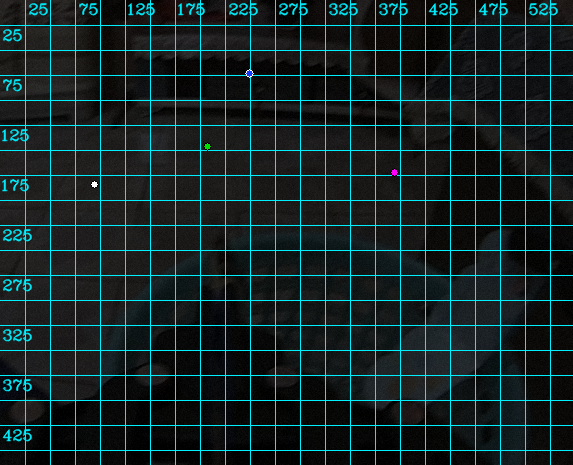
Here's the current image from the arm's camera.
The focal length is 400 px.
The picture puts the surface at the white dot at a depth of 124 centimeters.
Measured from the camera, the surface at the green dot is 157 centimeters away.
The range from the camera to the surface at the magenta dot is 159 centimeters.
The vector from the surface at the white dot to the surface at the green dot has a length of 50 centimeters.
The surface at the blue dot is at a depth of 176 centimeters.
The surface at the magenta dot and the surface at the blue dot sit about 81 centimeters from each other.
